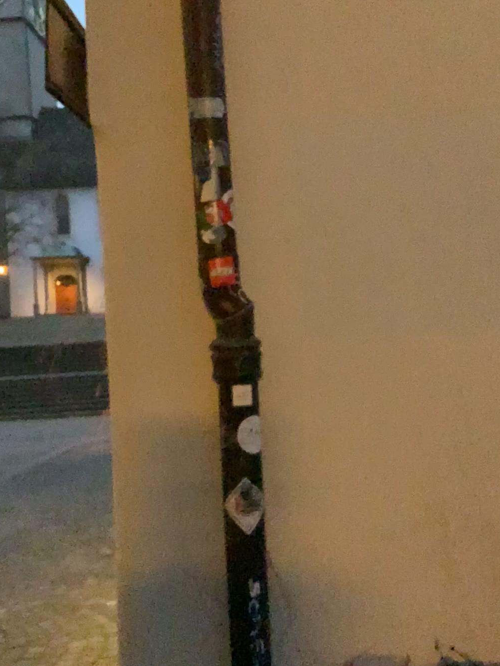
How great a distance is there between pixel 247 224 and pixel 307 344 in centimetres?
34

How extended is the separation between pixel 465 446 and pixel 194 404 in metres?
0.70

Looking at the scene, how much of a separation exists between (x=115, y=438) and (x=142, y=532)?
0.24 metres

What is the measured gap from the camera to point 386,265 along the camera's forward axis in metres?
2.07

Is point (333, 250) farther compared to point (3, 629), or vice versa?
point (3, 629)

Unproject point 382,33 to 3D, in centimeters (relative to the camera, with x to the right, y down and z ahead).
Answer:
(34, -78, 205)

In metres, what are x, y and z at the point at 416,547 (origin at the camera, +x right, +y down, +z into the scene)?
(0.43, 0.55, 2.09)

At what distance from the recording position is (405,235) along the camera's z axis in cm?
207

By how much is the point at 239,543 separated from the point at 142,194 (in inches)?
35.9

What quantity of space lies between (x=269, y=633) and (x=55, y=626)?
2878 millimetres

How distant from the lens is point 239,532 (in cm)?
202

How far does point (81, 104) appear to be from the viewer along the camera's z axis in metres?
2.04

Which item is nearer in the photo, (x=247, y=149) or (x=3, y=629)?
(x=247, y=149)

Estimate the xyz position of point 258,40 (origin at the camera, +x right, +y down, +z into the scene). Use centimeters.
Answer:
(2, -75, 204)

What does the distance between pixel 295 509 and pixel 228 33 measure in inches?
48.6

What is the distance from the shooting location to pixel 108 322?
2.09 m

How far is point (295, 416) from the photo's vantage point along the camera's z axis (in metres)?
2.07

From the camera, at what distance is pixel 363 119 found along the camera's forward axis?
6.74ft

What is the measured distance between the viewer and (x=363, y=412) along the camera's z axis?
2.08m

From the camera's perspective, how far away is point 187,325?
2.03 meters
